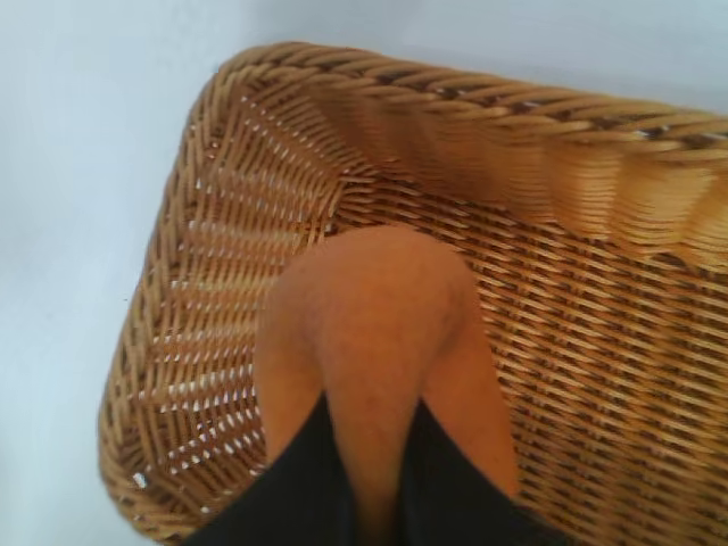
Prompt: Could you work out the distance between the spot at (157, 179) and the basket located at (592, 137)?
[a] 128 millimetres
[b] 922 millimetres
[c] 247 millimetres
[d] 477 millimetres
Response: c

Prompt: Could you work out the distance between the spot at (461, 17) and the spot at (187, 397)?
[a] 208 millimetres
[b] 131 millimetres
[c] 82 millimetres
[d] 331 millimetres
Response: a

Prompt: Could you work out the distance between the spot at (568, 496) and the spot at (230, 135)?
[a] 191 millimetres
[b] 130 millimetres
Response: a

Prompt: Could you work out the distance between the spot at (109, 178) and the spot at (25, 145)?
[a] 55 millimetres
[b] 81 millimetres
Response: b

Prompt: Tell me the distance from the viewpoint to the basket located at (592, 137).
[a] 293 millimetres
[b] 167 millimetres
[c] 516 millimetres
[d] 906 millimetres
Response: b

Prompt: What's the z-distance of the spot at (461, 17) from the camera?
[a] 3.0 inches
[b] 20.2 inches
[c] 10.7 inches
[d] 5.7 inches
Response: c

